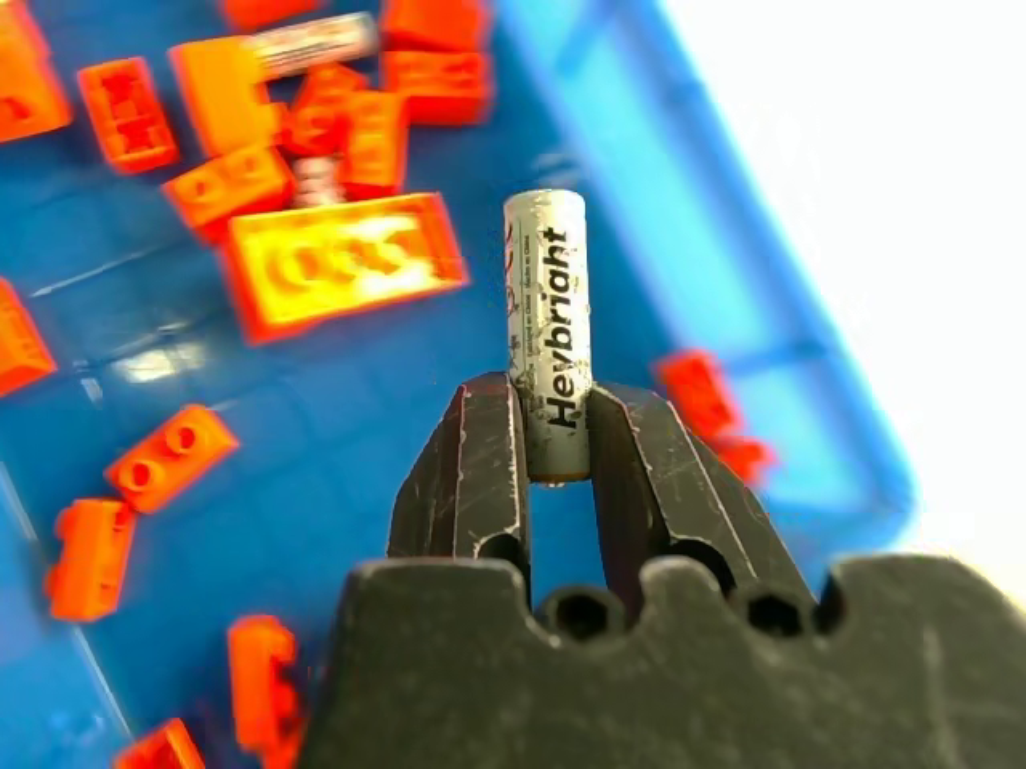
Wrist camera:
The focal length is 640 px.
> how long is the thing, the batteries
Options: 2 inches | 8 inches | 4 inches | 16 inches
2 inches
